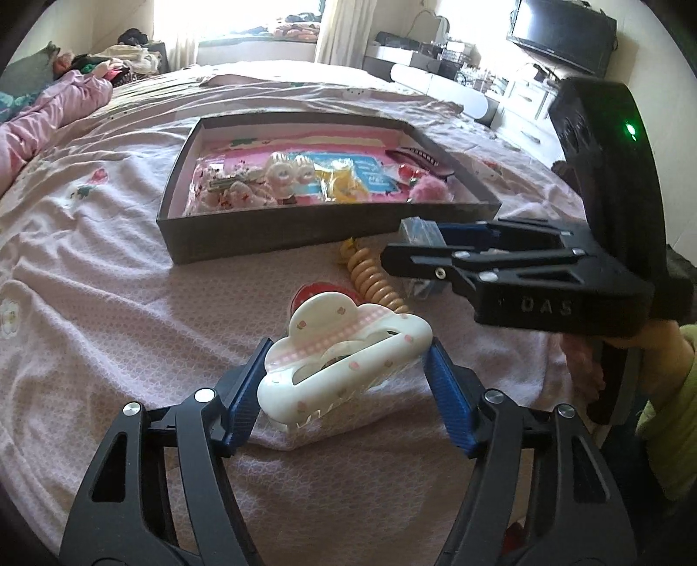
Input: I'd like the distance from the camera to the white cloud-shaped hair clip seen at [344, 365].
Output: 93 millimetres
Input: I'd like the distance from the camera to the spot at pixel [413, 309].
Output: 167 millimetres
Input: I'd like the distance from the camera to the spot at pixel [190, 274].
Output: 154 millimetres
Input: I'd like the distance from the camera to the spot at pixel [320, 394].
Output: 84 millimetres
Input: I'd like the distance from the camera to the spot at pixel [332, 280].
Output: 174 millimetres
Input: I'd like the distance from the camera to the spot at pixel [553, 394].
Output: 127 millimetres
